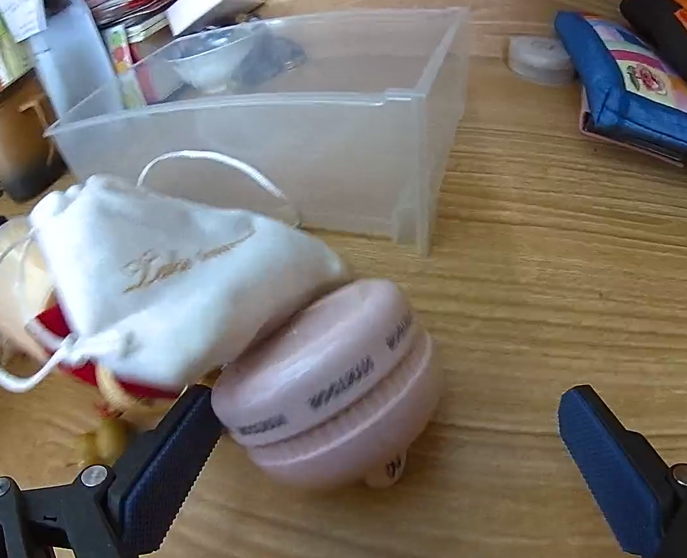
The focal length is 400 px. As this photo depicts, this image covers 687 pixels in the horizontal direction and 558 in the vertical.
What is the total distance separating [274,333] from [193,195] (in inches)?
5.56

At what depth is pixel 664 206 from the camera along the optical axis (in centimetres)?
17.5

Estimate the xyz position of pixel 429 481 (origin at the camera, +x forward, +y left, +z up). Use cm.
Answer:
(11.4, -2.6, -6.5)

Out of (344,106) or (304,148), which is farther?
(304,148)

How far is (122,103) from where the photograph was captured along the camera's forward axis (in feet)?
0.872

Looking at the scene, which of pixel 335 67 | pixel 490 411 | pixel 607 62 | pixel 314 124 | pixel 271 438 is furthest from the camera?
pixel 335 67

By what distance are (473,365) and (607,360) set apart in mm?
55

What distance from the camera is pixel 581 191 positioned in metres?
0.193

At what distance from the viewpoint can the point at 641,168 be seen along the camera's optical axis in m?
0.200

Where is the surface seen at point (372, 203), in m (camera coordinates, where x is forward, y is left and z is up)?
(0.173, -0.012, 0.033)

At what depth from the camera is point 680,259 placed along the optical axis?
0.149 meters

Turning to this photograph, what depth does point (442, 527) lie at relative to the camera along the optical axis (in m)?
0.103

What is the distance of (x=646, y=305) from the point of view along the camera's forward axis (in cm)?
13.9

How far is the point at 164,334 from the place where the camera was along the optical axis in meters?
0.088

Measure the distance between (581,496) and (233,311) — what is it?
0.121 m

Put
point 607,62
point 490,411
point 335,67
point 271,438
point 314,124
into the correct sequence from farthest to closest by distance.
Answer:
point 335,67 > point 607,62 > point 314,124 > point 490,411 > point 271,438

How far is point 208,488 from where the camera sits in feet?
0.402

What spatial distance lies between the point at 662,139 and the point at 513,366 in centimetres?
16.5

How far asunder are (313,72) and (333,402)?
27.7 cm

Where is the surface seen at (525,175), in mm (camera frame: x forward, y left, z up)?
(208, -104, 61)

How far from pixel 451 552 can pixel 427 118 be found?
14.4cm

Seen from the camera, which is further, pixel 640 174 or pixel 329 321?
pixel 640 174
